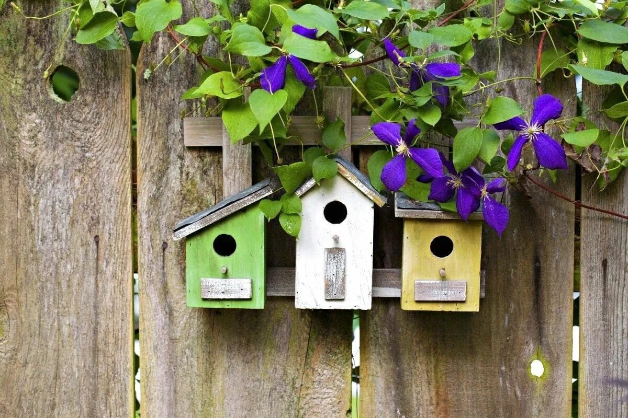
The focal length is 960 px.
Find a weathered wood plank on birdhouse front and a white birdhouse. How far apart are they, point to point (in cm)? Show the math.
Weathered wood plank on birdhouse front: pixel (335, 273), depth ~ 87.7 cm
White birdhouse: pixel (336, 241), depth ~ 87.7 cm
Difference across the image ~ 2.9 cm
Depth difference = 87.7 - 87.7 = 0.0 cm
Distance = sqrt(difference across the image**2 + depth difference**2) = sqrt(2.9**2 + 0.0**2) = 2.9 cm
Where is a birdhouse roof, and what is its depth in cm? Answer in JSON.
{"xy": [223, 209], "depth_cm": 87.3}
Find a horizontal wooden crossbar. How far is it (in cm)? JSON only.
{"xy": [296, 128], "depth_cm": 91.6}
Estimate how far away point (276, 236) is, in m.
0.944
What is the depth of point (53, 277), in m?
0.959
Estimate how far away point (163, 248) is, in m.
0.950
